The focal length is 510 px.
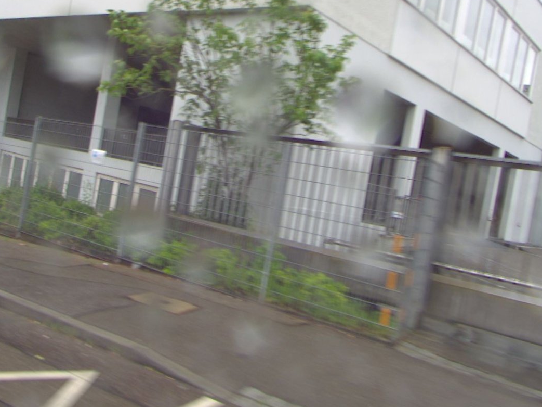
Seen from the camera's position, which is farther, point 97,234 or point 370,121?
point 370,121

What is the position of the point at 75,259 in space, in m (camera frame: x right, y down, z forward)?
(-3.12, 0.86, 7.92)

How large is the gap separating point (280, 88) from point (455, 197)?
3.29 metres

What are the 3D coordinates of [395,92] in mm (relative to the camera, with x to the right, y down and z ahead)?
(3012, -2617, 12873)

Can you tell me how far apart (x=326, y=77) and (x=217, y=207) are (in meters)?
2.69

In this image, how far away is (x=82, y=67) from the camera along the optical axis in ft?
70.1

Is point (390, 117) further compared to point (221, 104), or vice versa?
point (390, 117)

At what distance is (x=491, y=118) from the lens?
17742 mm

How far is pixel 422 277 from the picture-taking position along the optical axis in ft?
21.7

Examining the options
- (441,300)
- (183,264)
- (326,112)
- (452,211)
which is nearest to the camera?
(452,211)

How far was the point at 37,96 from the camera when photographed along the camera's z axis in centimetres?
2085

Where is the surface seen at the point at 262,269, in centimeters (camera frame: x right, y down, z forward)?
(-13, 88, 712)

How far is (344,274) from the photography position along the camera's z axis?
7271 millimetres

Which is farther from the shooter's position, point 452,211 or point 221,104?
point 221,104

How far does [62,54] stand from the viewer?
1894cm

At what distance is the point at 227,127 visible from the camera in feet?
31.7

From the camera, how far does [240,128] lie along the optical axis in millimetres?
9604

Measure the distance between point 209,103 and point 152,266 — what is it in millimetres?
3103

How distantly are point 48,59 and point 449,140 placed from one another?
1841 cm

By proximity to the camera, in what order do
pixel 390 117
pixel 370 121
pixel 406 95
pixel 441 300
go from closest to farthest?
pixel 441 300
pixel 370 121
pixel 406 95
pixel 390 117

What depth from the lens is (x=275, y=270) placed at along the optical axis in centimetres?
716

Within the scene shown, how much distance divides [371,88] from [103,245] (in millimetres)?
7076

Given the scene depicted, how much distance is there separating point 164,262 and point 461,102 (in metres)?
11.7
